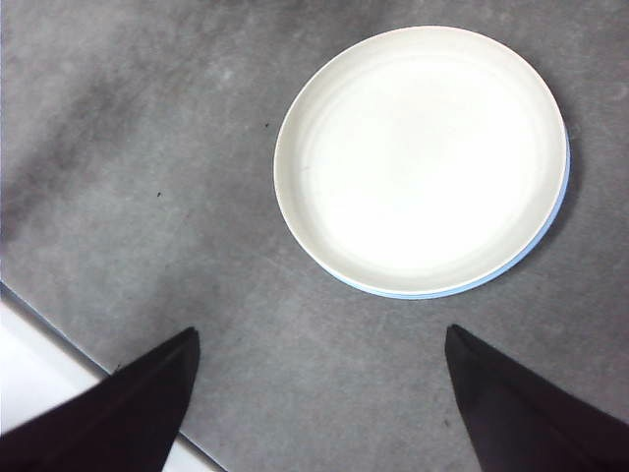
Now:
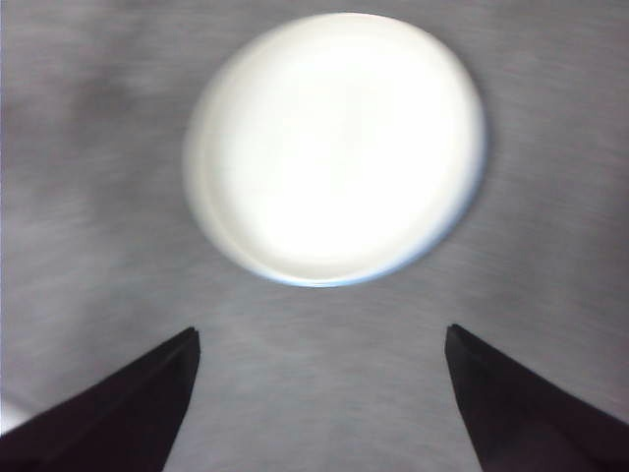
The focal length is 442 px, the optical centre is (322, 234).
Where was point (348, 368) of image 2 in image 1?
[403, 381]
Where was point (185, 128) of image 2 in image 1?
[272, 124]
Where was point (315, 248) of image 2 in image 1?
[385, 257]
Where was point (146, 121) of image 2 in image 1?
[237, 114]
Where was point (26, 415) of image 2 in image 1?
[91, 373]
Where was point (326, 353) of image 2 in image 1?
[383, 362]
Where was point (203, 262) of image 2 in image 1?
[273, 254]
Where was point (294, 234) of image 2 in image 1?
[365, 240]
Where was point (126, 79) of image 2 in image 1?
[223, 72]
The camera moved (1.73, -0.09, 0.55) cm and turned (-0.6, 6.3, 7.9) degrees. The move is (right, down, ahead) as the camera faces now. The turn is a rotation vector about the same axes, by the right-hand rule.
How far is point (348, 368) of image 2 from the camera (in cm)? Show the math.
In image 1: (403, 381)
Lens distortion: small
Corrected for the turn = (403, 381) rotated by (0.6, -6.3, -7.9) degrees = (372, 365)
Parallax in x = 372 - 348 = 24 px
Pixels from centre = 372 - 322 = 50 px
Depth = (focal length × move right - pixels from centre × move ahead) / parallax = (442 × 1.73 - 50 × 0.55) / 24 = (764.66 - 27.5) / 24 = 737.16 / 24 = 30.7 cm
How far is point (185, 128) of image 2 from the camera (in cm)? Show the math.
In image 1: (272, 124)
Lens distortion: small
Corrected for the turn = (272, 124) rotated by (0.6, -6.3, -7.9) degrees = (206, 128)
Parallax in x = 206 - 185 = 21 px
Pixels from centre = 206 - 322 = -116 px
Depth = (focal length × move right - pixels from centre × move ahead) / parallax = (442 × 1.73 - (-116) × 0.55) / 21 = (764.66 - (-63.8)) / 21 = 828.46 / 21 = 39.5 cm
